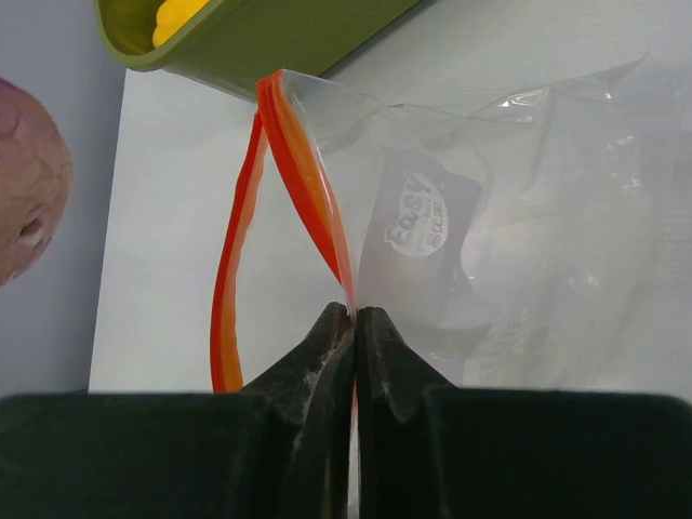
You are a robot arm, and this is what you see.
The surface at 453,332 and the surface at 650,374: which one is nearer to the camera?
The surface at 650,374
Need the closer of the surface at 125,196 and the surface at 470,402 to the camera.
The surface at 470,402
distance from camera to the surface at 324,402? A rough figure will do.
79 mm
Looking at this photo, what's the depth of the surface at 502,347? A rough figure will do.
363 mm
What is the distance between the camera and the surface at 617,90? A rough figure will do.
334 mm
